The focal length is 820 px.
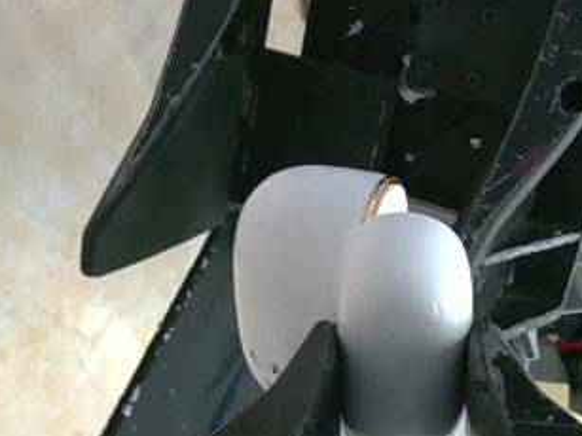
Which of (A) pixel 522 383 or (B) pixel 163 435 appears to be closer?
(A) pixel 522 383

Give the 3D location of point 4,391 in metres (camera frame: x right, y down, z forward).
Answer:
(-0.110, 0.068, 0.338)

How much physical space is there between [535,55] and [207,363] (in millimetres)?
290

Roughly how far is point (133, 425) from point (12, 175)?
0.128 metres

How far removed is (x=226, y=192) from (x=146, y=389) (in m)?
0.189

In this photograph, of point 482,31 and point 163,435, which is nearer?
point 482,31

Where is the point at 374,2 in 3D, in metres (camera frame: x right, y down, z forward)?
(0.026, -0.065, 0.246)

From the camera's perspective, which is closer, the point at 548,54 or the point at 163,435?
the point at 548,54

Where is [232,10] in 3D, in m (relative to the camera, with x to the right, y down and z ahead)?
(-0.015, -0.056, 0.226)

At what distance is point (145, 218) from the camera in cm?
20.9

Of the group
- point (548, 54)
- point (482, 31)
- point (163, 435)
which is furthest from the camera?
point (163, 435)

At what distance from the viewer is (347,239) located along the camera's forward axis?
144mm

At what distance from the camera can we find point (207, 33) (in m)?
0.225

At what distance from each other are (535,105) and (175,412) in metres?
0.288

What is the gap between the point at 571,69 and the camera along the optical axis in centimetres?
19.2

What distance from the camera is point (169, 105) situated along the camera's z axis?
21.2 cm

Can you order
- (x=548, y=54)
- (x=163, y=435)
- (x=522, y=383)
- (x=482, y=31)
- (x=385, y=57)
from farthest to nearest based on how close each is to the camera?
(x=163, y=435) > (x=385, y=57) > (x=482, y=31) > (x=548, y=54) > (x=522, y=383)

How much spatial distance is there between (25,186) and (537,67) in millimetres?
239

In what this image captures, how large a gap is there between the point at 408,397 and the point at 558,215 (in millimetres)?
104

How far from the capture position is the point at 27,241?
1.178 feet

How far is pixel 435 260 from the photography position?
0.130 metres

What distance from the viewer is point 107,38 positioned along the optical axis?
1.383 feet

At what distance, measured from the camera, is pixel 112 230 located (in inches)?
7.78
